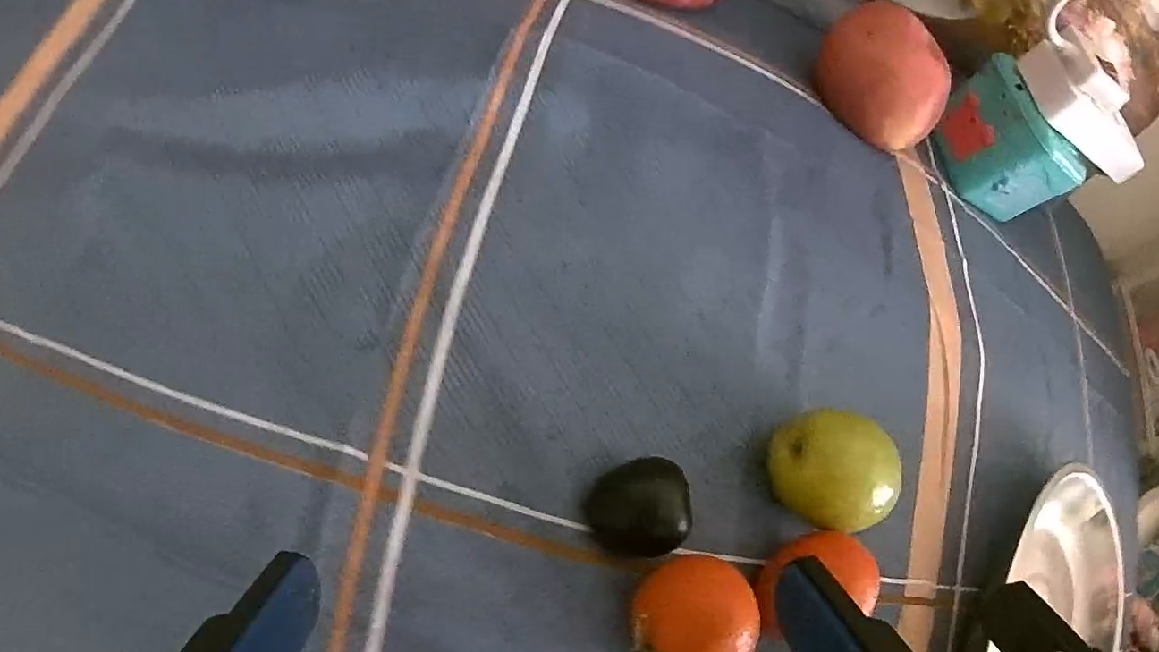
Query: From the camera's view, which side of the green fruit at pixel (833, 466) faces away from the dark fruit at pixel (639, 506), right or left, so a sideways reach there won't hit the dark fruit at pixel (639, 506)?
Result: right
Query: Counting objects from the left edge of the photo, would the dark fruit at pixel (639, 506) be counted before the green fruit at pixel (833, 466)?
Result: yes
